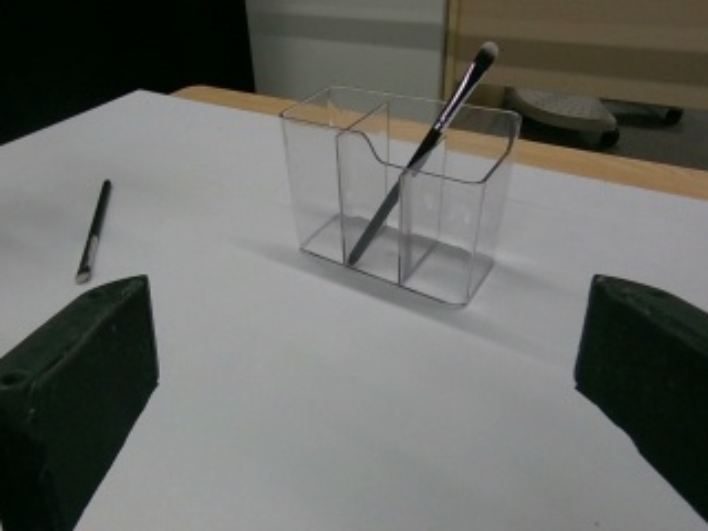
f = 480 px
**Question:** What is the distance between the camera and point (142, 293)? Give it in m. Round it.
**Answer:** 0.08

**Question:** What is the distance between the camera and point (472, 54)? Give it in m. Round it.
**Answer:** 1.44

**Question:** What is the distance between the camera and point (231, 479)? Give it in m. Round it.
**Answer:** 0.21

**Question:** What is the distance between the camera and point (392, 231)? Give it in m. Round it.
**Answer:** 0.29

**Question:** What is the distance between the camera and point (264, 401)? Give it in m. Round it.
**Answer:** 0.24

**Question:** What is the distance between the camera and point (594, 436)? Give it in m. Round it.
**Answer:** 0.22

